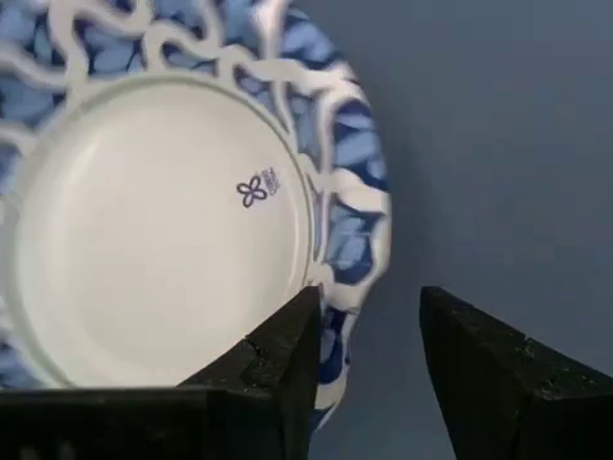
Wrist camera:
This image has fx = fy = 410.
- What's the spatial distance between the spot at (x=373, y=164) and the spot at (x=128, y=252)? I need it in centimetres.
- Roughly 10.4 centimeters in a straight line.
- please estimate depth for the spot at (x=130, y=258)
I need it in centimetres.
- 16.3 centimeters.
- How far is the spot at (x=355, y=419) located from the spot at (x=130, y=258)? I need it in centimetres.
- I'd say 10.6 centimeters.
- Say the depth of the spot at (x=358, y=156). I need it in centimetres.
- Roughly 11.3 centimeters.
